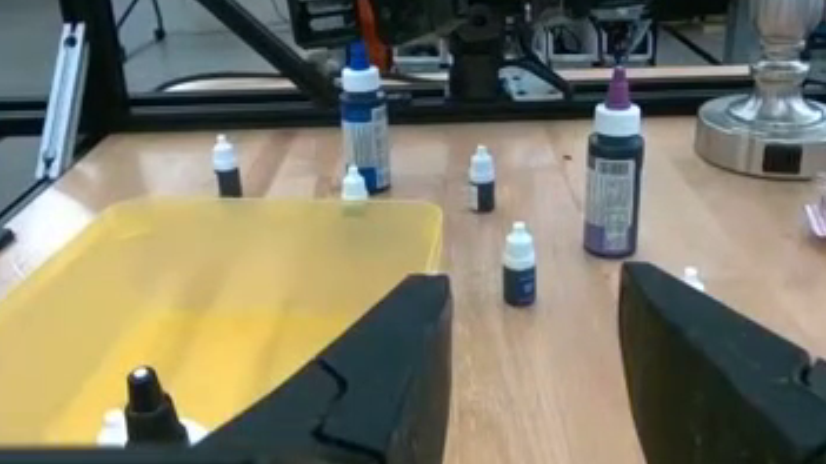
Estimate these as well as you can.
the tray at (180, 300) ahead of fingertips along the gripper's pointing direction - 28.4 centimetres
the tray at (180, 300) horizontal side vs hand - left
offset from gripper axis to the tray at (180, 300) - left 17.4 centimetres, then down 17.3 centimetres
